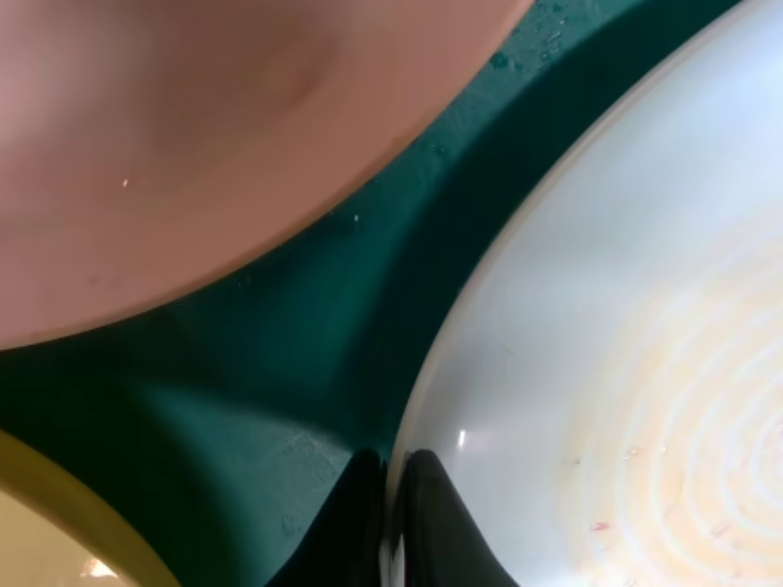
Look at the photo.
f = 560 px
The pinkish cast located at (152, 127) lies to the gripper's left.
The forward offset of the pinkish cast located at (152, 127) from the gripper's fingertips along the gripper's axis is 0.9cm.
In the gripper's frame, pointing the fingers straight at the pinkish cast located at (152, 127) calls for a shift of 3.3cm to the left and 5.7cm up.
